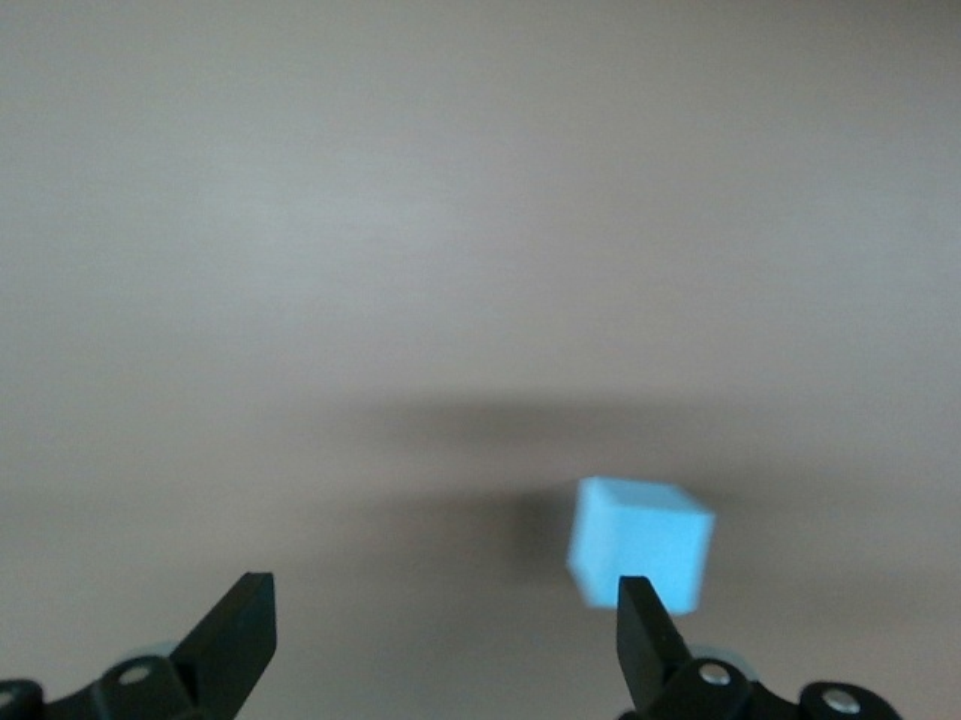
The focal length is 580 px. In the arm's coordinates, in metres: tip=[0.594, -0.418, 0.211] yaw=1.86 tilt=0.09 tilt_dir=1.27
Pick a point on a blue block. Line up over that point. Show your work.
Blue block: at (635, 528)
Spot straight below the gripper: (444, 420)
Gap right in the image: about 0.100 m
Gap up in the image: about -0.044 m
Image right, in the arm's axes = (cos(yaw), sin(yaw)) = (cos(1.86), sin(1.86)) = (-0.285, 0.958)
Image up, in the arm's axes = (-sin(yaw), cos(yaw)) = (-0.958, -0.285)
Move = gap right * image right + gap up * image up = 0.100 * (-0.285, 0.958) + (-0.044) * (-0.958, -0.285) = (0.014, 0.108) m
Goal = tip + move = (0.594, -0.418) + (0.014, 0.108) = (0.608, -0.310) m
Length of the move = sqrt(0.014^2 + 0.108^2) = 0.109 m
Already lined up (within 0.02 m)? 0.109 >= 0.02, so no
